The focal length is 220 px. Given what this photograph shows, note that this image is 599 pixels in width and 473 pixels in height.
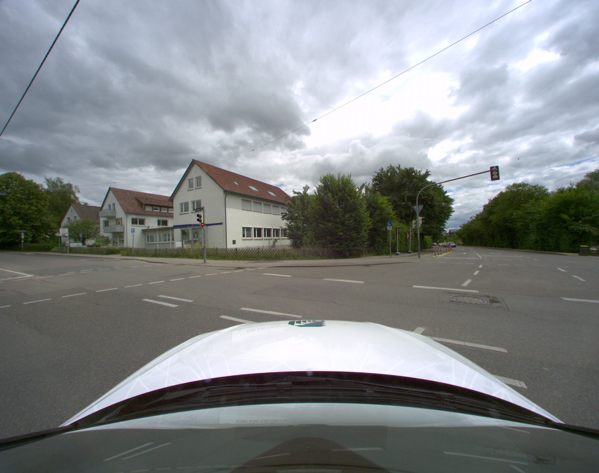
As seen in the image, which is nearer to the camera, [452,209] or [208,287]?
[208,287]

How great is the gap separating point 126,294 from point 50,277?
25.7ft

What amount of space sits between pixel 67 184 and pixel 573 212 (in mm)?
107093

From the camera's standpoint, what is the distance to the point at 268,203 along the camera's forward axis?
3106 cm

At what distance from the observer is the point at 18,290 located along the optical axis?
26.2 feet

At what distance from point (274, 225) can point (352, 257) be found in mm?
15721

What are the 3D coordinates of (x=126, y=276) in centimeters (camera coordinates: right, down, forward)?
(-828, 189, 1045)

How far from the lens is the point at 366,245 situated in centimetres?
1962

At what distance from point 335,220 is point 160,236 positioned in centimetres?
3194

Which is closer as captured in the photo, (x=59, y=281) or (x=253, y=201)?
(x=59, y=281)

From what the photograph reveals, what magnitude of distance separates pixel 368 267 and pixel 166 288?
8999 millimetres

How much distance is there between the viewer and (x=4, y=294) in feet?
24.2

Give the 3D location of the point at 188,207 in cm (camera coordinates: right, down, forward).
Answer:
(-1381, -332, 2682)

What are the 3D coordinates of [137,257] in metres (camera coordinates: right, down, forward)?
(-15.91, 2.12, 21.45)

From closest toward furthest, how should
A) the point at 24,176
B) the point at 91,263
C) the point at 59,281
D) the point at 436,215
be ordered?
the point at 59,281 → the point at 91,263 → the point at 436,215 → the point at 24,176

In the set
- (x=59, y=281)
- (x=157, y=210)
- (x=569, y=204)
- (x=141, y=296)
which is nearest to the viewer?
(x=141, y=296)

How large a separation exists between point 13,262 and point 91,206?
181 feet

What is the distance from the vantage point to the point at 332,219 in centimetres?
1795

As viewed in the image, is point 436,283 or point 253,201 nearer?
point 436,283

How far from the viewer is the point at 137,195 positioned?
41.5 metres

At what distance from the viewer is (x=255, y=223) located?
93.2ft

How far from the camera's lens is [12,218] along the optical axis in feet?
142

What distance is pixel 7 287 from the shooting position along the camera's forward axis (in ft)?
27.8
